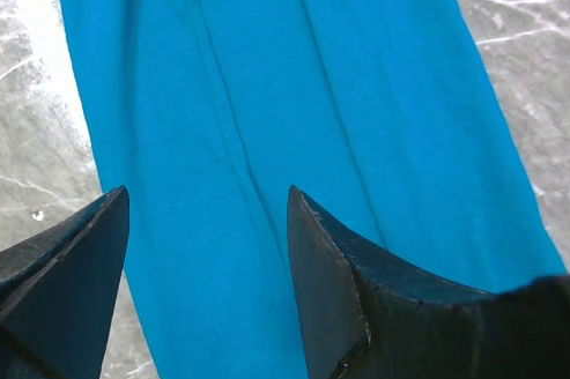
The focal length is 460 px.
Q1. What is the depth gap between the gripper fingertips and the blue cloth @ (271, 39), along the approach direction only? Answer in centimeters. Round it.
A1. Still 15 centimeters.

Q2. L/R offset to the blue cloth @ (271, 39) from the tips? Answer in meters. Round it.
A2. It comes to 0.03 meters right.

